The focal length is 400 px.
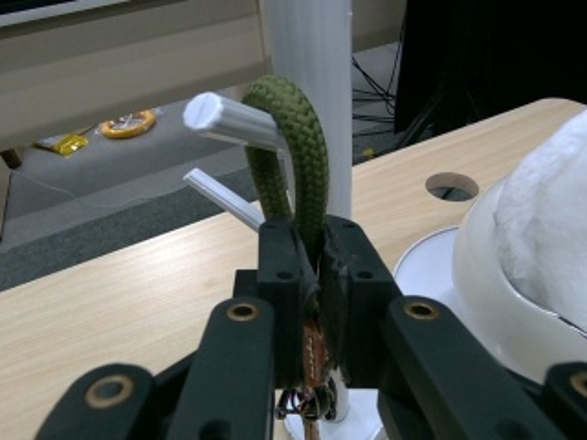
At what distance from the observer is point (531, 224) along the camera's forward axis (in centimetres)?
17.7

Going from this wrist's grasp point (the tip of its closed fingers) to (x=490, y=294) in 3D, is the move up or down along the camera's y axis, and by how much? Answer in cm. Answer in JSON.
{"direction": "down", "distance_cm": 2.9}

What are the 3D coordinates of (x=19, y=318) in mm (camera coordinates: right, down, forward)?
(-220, 79, 307)

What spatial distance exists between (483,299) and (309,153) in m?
0.160

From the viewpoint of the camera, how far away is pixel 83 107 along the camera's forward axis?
4.239ft

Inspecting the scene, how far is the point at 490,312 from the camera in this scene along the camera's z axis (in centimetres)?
20.1

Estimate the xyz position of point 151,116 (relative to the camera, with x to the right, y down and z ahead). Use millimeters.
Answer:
(-750, -546, 2061)

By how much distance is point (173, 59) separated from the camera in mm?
1359

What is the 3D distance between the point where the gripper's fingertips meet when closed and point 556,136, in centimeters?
13.3

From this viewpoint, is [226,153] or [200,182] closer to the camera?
[200,182]

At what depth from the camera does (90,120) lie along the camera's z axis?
52.30 inches

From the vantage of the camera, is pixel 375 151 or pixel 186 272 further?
pixel 375 151

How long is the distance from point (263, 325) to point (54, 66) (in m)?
1.423

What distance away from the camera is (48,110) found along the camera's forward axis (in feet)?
4.086

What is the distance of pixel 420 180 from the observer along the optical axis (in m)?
0.414

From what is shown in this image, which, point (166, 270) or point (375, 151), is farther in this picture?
point (375, 151)

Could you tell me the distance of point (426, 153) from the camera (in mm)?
454

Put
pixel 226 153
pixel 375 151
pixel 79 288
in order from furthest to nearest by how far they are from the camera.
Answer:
pixel 226 153, pixel 375 151, pixel 79 288

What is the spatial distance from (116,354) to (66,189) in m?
1.621

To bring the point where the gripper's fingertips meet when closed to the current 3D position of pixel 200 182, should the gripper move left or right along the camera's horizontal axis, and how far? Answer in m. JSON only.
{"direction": "left", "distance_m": 0.038}

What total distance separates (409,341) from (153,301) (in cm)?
28.3

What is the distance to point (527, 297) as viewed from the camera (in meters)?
0.183

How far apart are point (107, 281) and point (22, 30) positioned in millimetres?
1149

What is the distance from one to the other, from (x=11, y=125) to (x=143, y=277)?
1219 millimetres

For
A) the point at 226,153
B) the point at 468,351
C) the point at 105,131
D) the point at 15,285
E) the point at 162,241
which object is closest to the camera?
the point at 468,351

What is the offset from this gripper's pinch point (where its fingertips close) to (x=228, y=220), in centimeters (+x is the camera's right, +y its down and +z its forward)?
(-6.8, -0.7, 27.2)

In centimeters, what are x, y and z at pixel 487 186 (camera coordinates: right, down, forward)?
(18.9, -3.3, 39.8)
